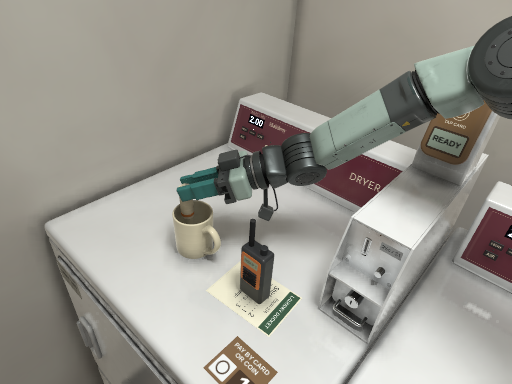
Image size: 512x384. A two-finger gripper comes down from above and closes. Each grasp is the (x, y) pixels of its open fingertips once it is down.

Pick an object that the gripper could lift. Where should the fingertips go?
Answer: [[243, 228], [279, 248]]

